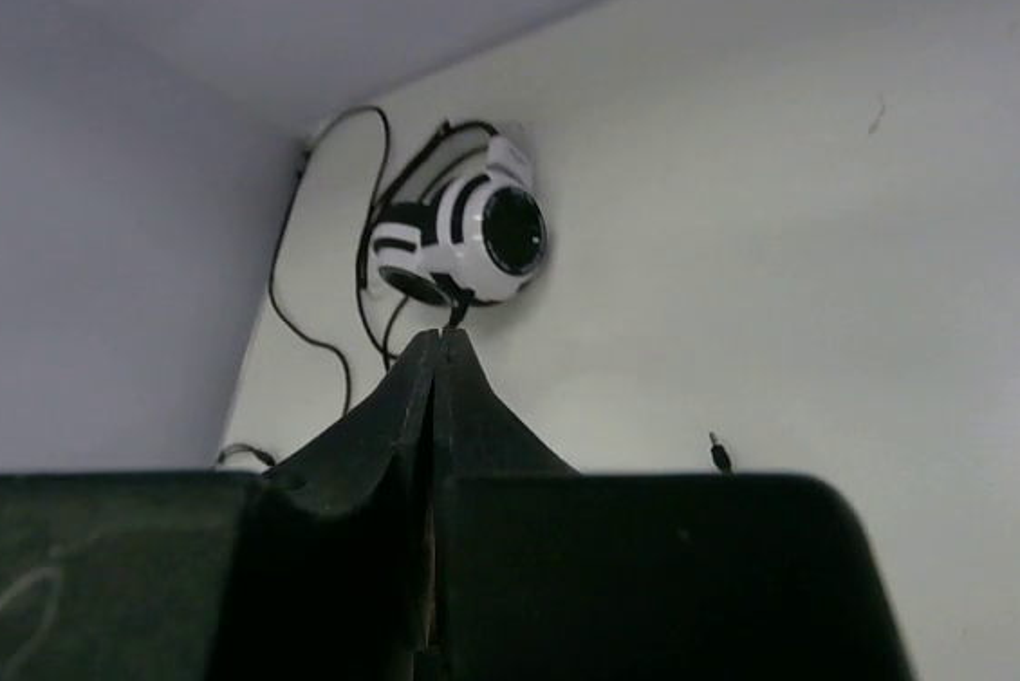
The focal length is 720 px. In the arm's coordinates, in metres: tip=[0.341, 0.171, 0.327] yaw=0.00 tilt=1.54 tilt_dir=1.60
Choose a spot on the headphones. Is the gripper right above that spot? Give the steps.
Headphones: pixel (461, 248)
Going straight down, the gripper lands at: (892, 587)
Error right in the image ≈ -0.175 m
Error up in the image ≈ 0.231 m
Image right, in the arm's axes = (cos(yaw), sin(yaw)) = (cos(0.00), sin(0.00)) = (1.000, 0.000)
Image up, in the arm's axes = (-sin(yaw), cos(yaw)) = (0.000, 1.000)
Move = error right × image right + error up × image up = -0.175 × (1.000, 0.000) + 0.231 × (0.000, 1.000) = (-0.175, 0.231) m
Goal = tip + move = (0.341, 0.171) + (-0.175, 0.231) = (0.166, 0.402) m
Length of the move = √((-0.175)² + 0.231²) = 0.290 m
Lined up (within 0.02 m)? 0.290 ≥ 0.02, so no
